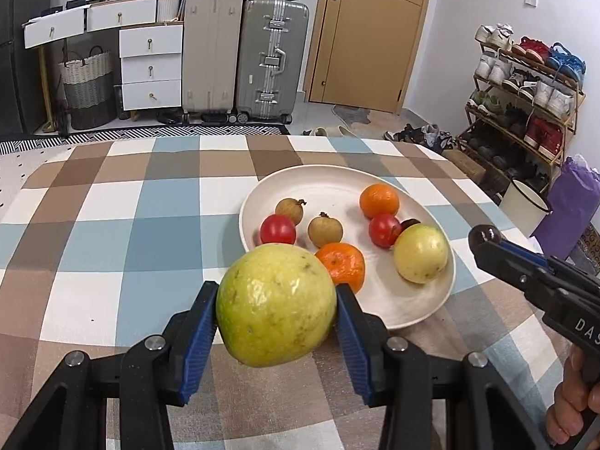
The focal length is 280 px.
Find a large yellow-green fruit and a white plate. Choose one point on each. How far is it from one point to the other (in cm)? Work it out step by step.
Large yellow-green fruit: pixel (277, 302), depth ≈ 9.3 cm
White plate: pixel (330, 190), depth ≈ 30.7 cm
Gap in the image plane ≈ 8.3 cm
Depth gap = 30.7 - 9.3 = 21.4 cm
Straight-line distance = sqrt(gap in the image plane^2 + depth gap^2) = sqrt(8.3^2 + 21.4^2) = 23.0 cm
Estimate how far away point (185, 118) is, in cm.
147.7
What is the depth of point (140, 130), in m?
1.369
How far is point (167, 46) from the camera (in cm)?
119.0
